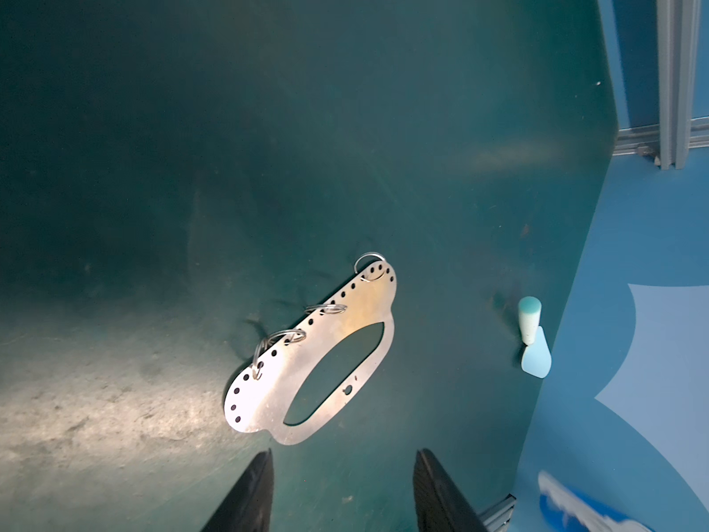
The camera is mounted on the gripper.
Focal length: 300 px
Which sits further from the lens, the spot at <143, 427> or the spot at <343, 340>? spot at <343, 340>
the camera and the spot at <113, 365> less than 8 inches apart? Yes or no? Yes.
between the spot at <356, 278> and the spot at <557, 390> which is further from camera spot at <557, 390>
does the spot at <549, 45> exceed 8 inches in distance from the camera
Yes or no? Yes.
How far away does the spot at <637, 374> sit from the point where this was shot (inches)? 21.1
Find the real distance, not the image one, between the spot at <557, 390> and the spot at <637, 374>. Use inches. 4.9
